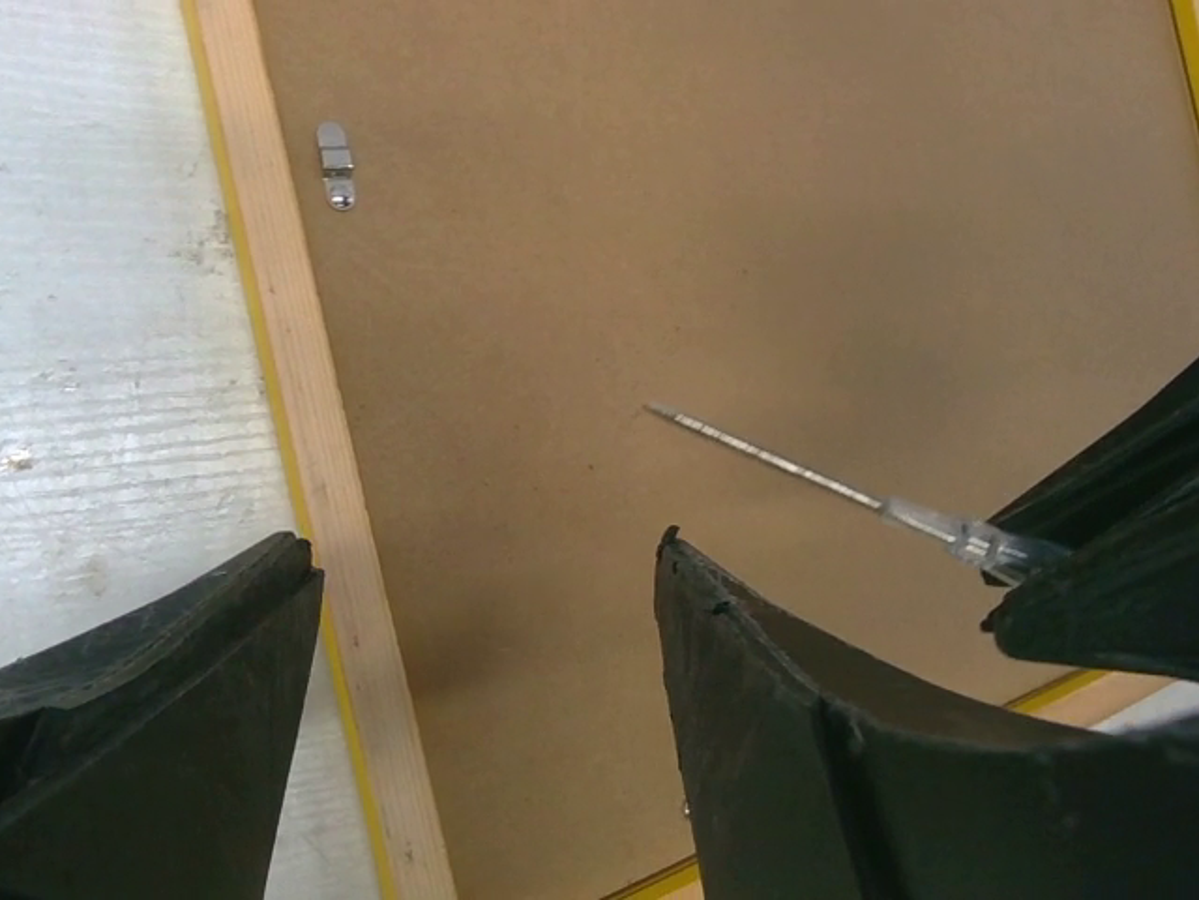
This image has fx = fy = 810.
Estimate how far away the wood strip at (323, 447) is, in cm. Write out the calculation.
True size: about 1.6 cm
Edges: (286, 456), (350, 442)
Size in the image = sqrt((350 - 286)^2 + (456 - 442)^2) = 66 px
Distance from the camera = focal length * true size / size in the image = 810 * 1.6 / 66 = 19.6 cm
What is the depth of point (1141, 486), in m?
0.151
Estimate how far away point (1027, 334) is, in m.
0.314
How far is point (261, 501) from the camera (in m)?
0.210
